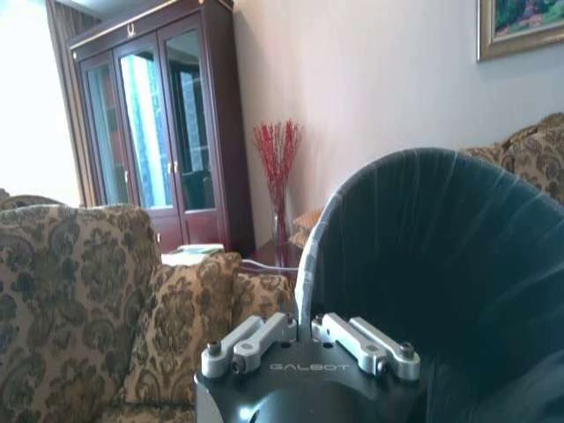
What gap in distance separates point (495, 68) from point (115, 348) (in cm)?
242.0

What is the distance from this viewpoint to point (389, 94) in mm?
2110

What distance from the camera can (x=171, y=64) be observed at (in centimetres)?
229.6

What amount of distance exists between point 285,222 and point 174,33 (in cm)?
140.1

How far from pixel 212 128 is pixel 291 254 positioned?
935 millimetres

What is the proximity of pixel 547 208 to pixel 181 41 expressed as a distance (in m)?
2.45

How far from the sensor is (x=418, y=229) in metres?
0.26

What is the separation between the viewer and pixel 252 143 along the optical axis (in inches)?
100.76

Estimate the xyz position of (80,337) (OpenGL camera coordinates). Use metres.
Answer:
(-0.691, -0.315, -0.956)

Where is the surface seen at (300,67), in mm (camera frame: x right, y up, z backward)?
(123, 892, -2328)

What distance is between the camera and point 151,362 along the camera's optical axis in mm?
1008

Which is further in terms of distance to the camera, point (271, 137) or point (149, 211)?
point (149, 211)

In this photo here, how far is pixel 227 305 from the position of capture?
1038 millimetres

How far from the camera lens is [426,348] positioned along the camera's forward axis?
280 mm

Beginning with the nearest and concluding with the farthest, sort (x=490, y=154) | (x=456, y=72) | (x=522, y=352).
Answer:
(x=522, y=352) → (x=490, y=154) → (x=456, y=72)

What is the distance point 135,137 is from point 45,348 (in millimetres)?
1972

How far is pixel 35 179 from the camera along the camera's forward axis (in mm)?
2470

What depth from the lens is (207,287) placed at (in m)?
1.04

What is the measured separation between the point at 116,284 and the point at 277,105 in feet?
5.62

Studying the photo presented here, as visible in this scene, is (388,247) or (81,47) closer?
(388,247)

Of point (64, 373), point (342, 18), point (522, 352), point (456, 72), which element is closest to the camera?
point (522, 352)

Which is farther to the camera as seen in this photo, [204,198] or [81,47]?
[81,47]

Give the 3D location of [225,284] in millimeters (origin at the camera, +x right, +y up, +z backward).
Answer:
(-224, -196, -1057)
